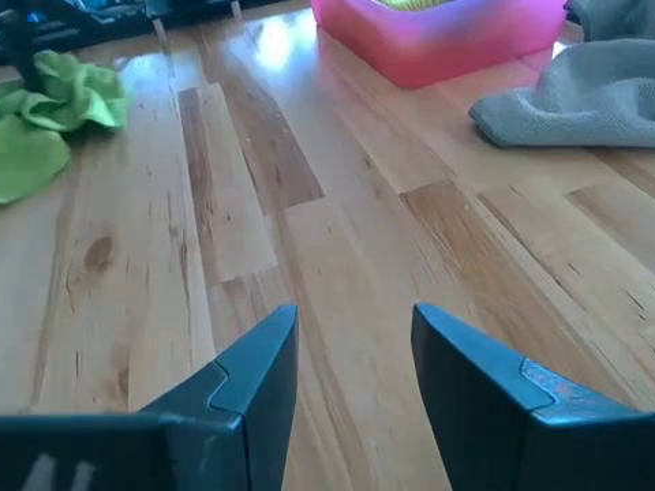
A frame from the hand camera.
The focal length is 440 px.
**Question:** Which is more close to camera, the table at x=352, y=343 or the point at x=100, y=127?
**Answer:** The table at x=352, y=343.

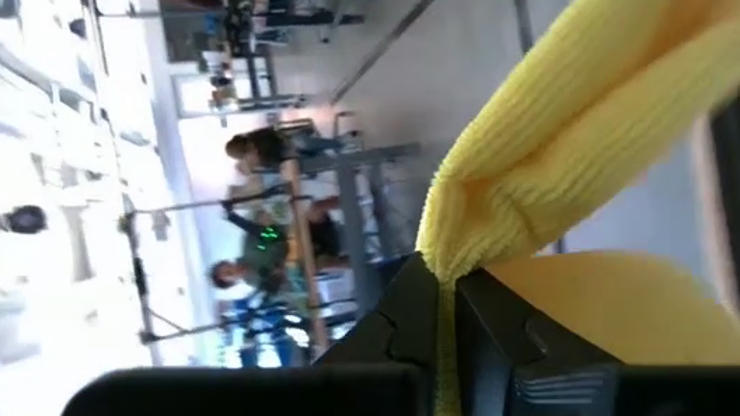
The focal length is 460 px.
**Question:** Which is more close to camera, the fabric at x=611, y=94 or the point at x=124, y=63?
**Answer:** The fabric at x=611, y=94.

